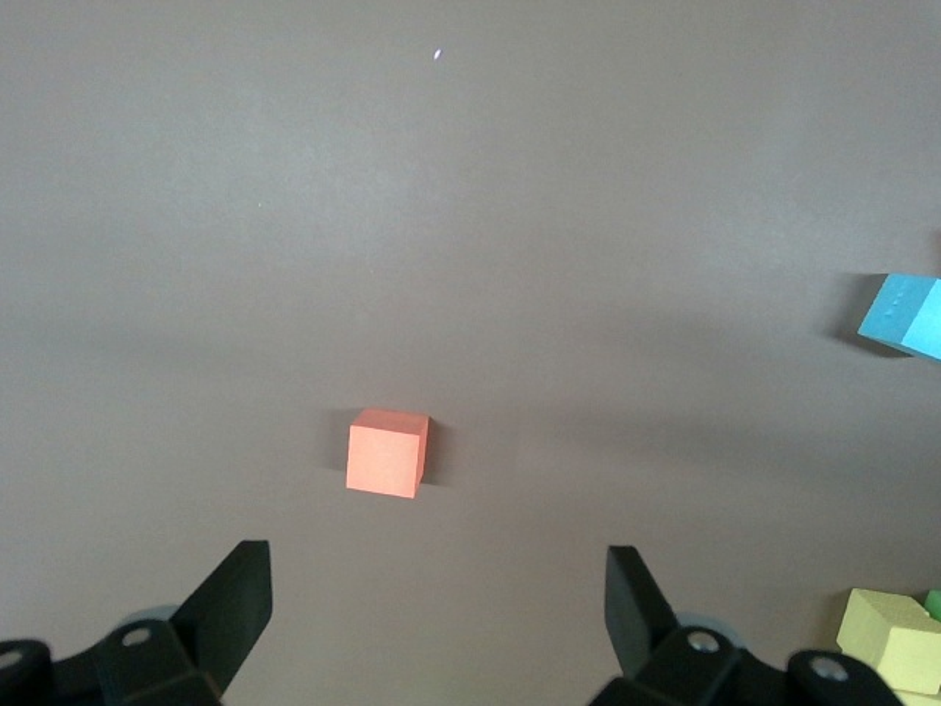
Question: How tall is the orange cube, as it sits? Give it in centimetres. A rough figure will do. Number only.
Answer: 6

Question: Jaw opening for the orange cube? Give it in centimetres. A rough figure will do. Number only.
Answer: 7

